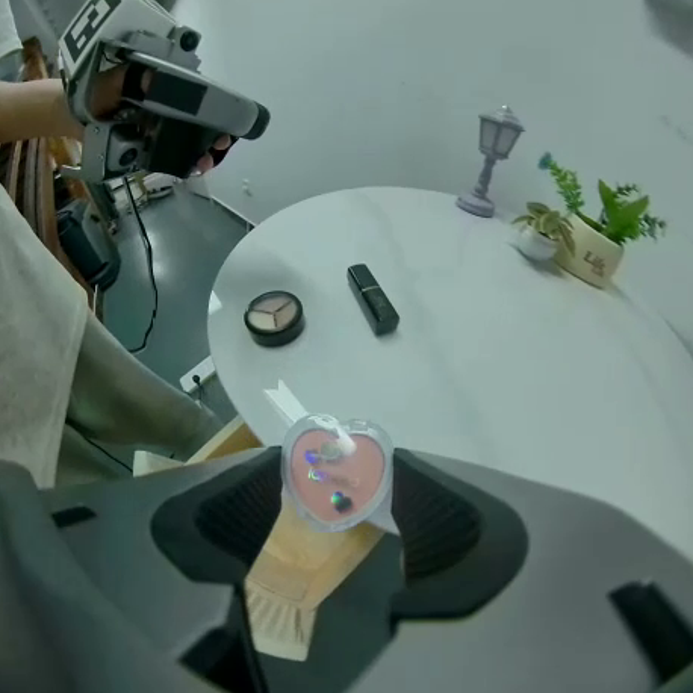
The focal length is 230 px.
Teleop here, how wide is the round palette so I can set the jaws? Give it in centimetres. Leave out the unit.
4.8
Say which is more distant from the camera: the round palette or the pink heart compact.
round palette
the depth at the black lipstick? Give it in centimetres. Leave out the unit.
19.2
